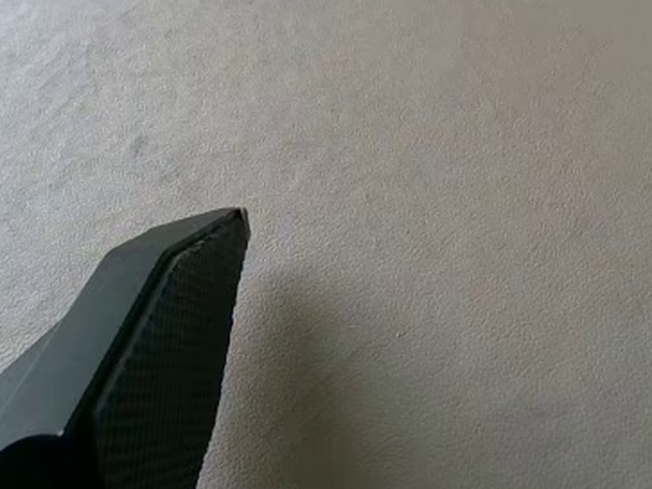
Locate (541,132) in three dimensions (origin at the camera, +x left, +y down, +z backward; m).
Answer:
(-0.037, -0.019, -0.119)

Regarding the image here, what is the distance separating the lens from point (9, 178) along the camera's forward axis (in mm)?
127

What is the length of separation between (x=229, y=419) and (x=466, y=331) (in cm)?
3.5

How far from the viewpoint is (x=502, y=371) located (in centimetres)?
9.9

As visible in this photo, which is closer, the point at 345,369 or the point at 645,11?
the point at 345,369

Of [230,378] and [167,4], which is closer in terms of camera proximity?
[230,378]

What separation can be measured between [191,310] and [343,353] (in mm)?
29

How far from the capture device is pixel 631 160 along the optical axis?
0.11 metres

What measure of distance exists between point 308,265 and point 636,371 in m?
0.05

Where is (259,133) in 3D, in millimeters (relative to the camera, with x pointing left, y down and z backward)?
(11, -20, -127)

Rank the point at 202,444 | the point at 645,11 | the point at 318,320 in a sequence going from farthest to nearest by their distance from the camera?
the point at 645,11 > the point at 318,320 > the point at 202,444

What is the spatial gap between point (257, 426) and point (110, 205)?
4.6cm

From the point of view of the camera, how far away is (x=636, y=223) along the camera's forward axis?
0.350 feet

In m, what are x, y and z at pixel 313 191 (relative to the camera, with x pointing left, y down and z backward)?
(0.002, -0.009, -0.119)

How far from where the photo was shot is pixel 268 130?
5.00 inches

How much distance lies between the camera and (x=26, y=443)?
61 mm

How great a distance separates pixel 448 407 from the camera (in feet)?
0.32

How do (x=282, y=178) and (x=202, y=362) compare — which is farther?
(x=282, y=178)

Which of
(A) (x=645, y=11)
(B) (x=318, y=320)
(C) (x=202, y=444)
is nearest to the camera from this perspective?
(C) (x=202, y=444)

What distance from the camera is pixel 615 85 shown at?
0.12 metres

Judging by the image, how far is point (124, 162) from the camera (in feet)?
0.41

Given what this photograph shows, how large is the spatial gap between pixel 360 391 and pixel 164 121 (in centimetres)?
6.2
